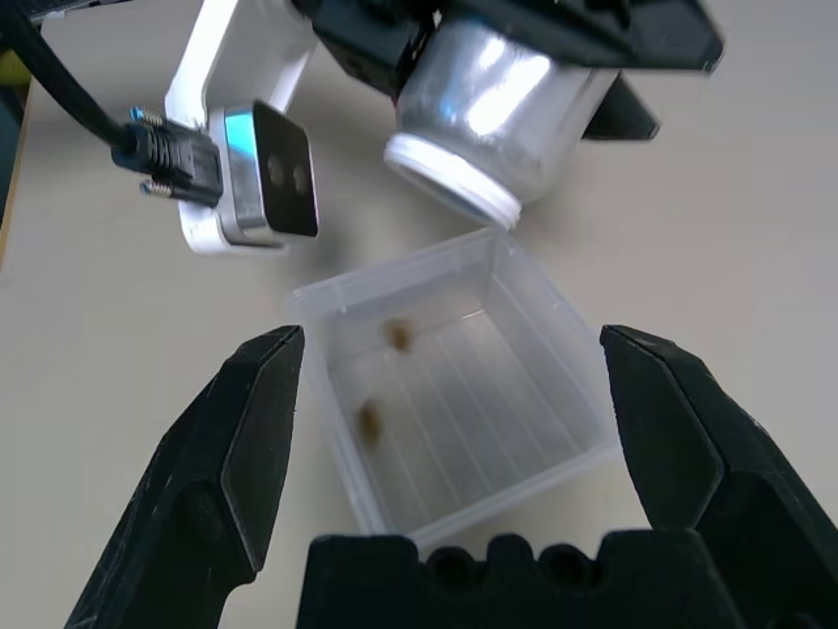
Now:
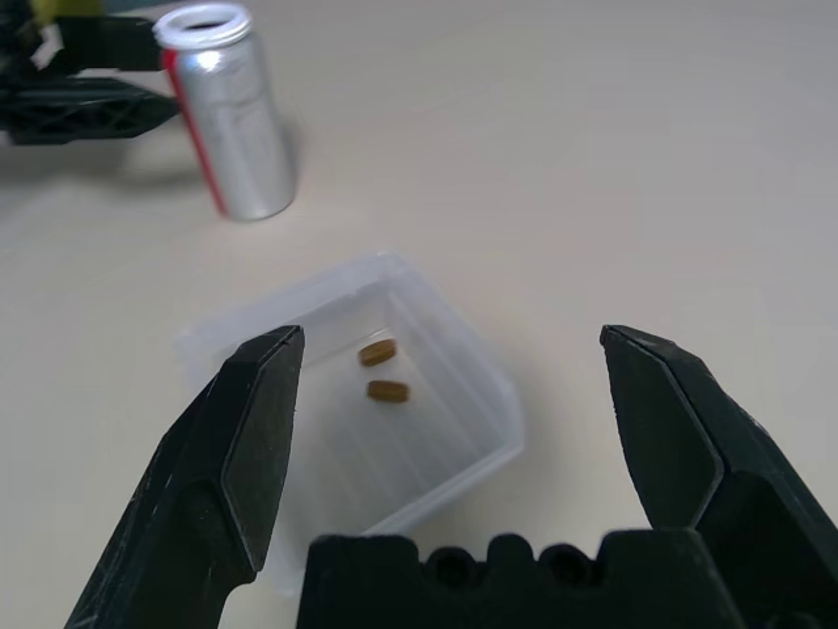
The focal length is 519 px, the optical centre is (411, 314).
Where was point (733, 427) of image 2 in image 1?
on the gripper
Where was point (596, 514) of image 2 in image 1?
hidden
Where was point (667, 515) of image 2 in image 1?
on the gripper
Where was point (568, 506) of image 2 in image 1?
hidden
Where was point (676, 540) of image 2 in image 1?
on the gripper
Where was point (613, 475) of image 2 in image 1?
hidden
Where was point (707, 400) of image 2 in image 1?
on the gripper
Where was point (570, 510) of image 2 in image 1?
hidden
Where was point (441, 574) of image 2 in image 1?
on the gripper
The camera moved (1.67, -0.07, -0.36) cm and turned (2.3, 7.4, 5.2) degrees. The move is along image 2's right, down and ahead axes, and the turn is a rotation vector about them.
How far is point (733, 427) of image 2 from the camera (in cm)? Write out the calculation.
Same point in image 1: it moves with the camera, so can't triangulate
Depth by eye ≈ 8.1 cm
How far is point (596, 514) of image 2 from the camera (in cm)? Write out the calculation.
Same point in image 1: hidden, so can't triangulate
Depth by eye ≈ 20.4 cm
